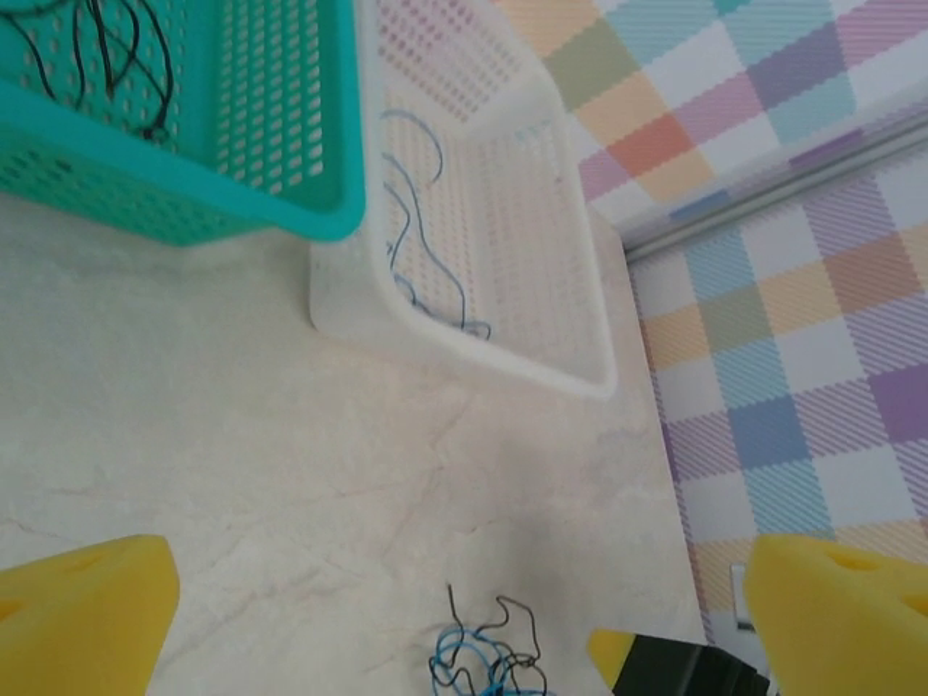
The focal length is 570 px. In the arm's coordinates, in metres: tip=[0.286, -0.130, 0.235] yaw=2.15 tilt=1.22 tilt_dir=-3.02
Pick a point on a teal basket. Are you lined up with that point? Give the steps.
Teal basket: at (255, 148)
Where the gripper would land if lowered vertically: (12, 641)
Offset right in the picture: about 0.016 m
Offset up in the picture: about 0.242 m
Picture right, in the arm's axes = (cos(yaw), sin(yaw)) = (cos(2.15), sin(2.15)) = (-0.547, 0.837)
Picture up, in the arm's axes = (-sin(yaw), cos(yaw)) = (-0.837, -0.547)
Move = offset right * picture right + offset up * picture up = 0.016 * (-0.547, 0.837) + 0.242 * (-0.837, -0.547) = (-0.211, -0.119) m
Target = tip + move = (0.286, -0.130) + (-0.211, -0.119) = (0.075, -0.249) m
Distance to move = sqrt((-0.211)^2 + (-0.119)^2) = 0.242 m
Lined up (within 0.02 m)? 0.242 >= 0.02, so no
